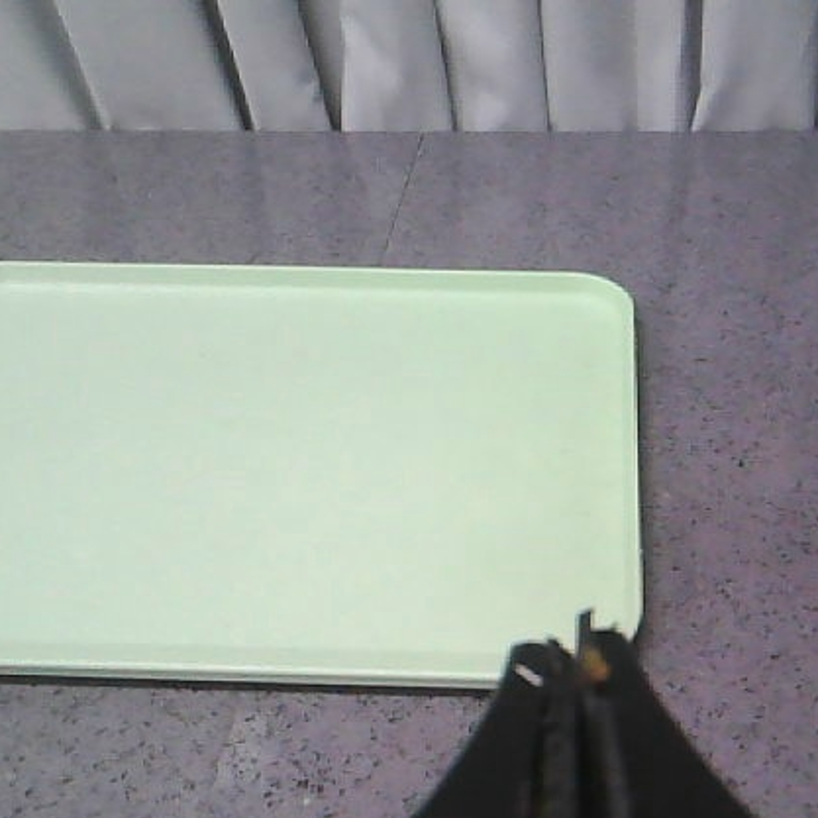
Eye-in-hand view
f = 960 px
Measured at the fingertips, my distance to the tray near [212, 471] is 0.333 metres.
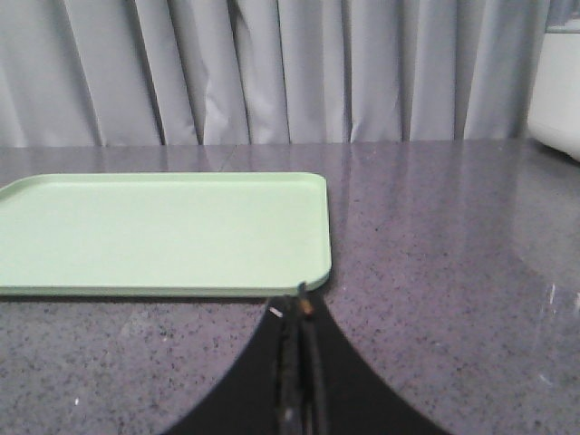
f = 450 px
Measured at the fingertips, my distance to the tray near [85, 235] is 0.356 metres.
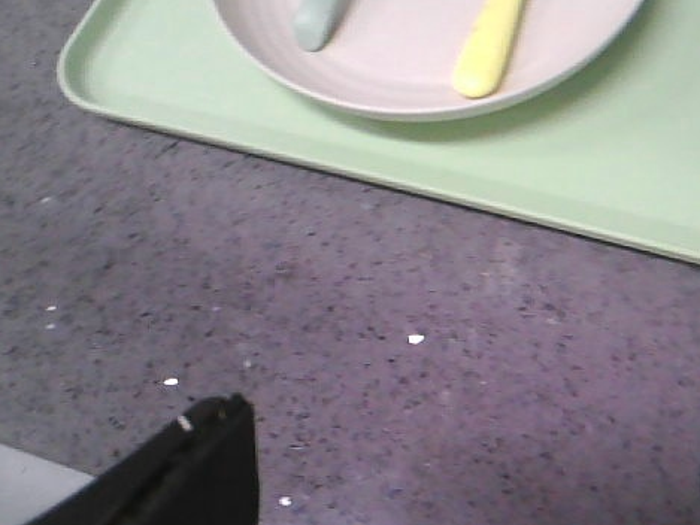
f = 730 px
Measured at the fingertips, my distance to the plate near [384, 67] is 0.274 metres.
